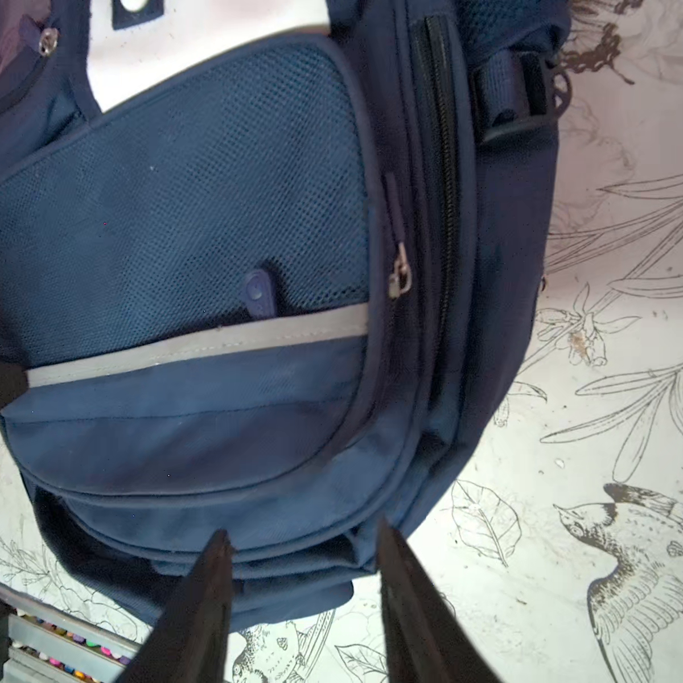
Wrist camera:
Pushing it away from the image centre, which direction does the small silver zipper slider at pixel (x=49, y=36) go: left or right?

left

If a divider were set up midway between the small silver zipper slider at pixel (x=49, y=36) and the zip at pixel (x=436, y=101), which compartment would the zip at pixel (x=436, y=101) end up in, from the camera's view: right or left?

right

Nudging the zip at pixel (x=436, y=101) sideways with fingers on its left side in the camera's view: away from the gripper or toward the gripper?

away from the gripper

